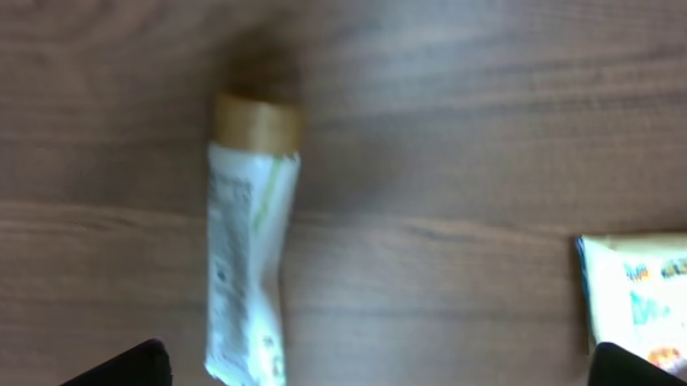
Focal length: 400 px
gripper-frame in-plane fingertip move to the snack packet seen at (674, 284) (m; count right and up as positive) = 0.214, -0.090
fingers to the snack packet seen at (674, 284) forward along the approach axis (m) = 0.163
